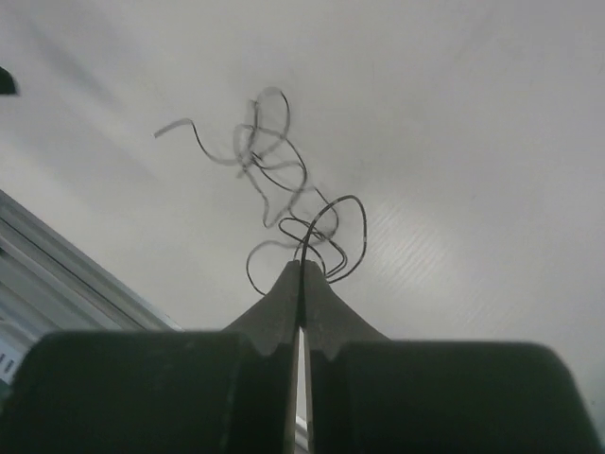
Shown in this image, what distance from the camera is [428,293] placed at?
0.350 m

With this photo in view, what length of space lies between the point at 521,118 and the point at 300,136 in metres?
0.198

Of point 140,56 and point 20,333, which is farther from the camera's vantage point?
point 20,333

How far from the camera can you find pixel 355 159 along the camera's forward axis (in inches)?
13.39

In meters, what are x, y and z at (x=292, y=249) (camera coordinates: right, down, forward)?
(-0.013, 0.021, 0.351)

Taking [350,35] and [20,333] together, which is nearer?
[350,35]

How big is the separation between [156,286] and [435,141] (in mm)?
297

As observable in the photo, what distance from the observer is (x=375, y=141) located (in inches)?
13.30

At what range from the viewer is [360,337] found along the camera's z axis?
8.4cm

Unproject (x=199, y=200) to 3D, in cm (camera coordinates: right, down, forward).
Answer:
(-10.1, -2.5, 35.0)

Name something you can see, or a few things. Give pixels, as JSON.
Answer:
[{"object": "cables", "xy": [274, 161]}]

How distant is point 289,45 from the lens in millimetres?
332

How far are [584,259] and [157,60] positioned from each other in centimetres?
43.4

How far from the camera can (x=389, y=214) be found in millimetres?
344

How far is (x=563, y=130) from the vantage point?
331 millimetres

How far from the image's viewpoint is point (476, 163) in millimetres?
337

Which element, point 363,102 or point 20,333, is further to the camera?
point 20,333

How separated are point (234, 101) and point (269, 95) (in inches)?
1.29
